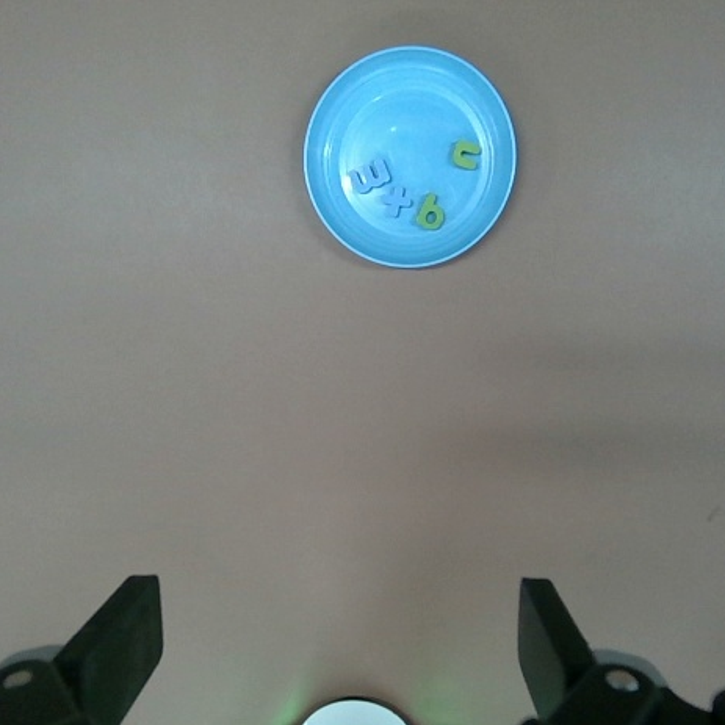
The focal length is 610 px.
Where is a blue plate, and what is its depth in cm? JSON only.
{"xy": [409, 149], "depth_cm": 58.6}
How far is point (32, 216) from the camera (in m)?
0.61
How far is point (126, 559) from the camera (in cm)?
68.5
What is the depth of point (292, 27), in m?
0.57
